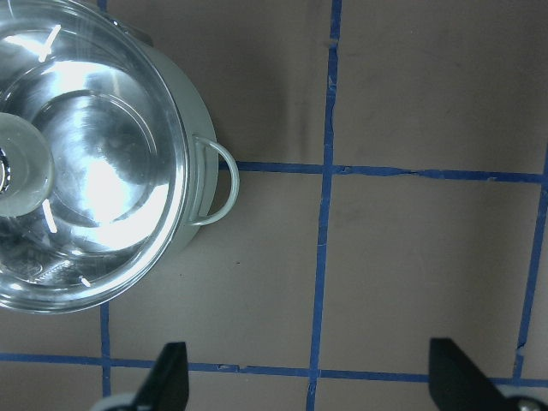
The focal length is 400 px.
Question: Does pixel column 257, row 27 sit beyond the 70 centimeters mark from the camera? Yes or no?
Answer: No

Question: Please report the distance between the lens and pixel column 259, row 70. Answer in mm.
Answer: Approx. 412 millimeters

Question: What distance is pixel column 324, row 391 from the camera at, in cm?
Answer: Approx. 46.4 centimeters

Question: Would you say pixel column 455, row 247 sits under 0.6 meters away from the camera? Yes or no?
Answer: Yes

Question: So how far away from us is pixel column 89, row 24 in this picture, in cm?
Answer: Approx. 29.2 centimeters

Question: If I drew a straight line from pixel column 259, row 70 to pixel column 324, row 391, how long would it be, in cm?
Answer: Approx. 37.1 centimeters

